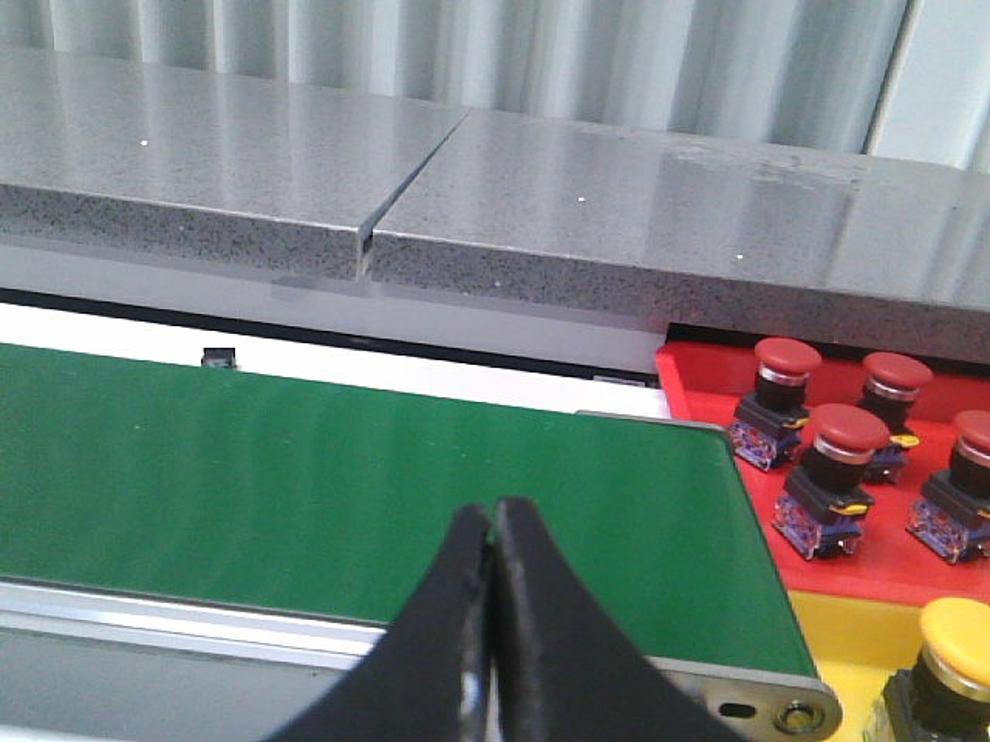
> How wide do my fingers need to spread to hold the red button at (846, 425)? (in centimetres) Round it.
I'd put it at 3 centimetres.
